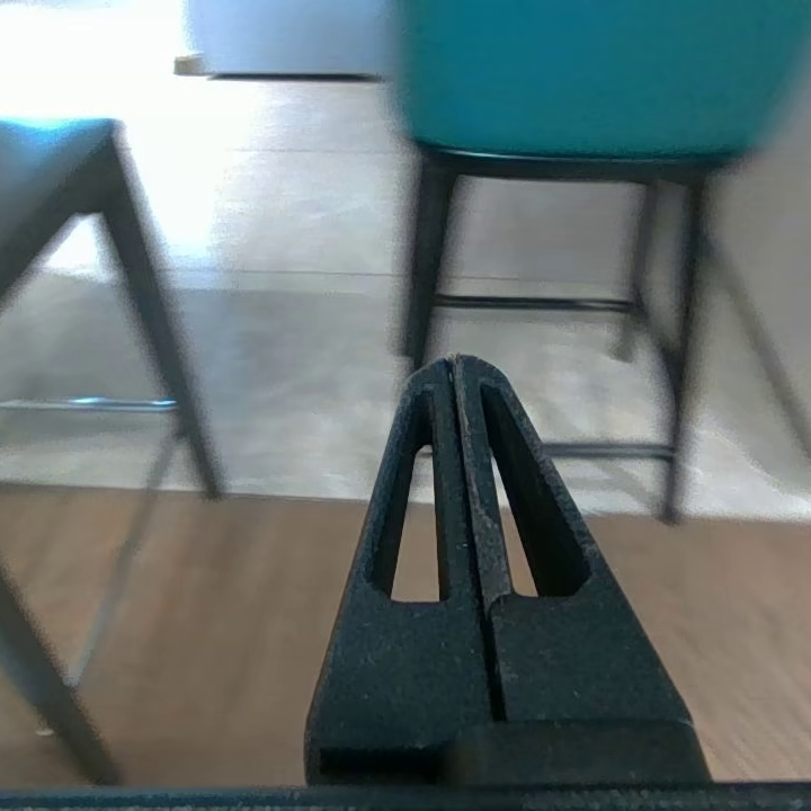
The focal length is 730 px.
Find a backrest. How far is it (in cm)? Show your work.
Pixel: (535, 77)
Edges: (398, 78), (793, 78)
Span in the image = 793 - 398 = 395 px
Real span ≈ 34.9 cm
Depth = focal length · real span / span in the image = 730 · 34.9 / 395 = 64.5 cm
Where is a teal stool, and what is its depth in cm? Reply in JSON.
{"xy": [605, 91], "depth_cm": 61.9}
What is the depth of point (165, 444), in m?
1.14
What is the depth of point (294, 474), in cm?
108.9
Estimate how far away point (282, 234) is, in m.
1.57
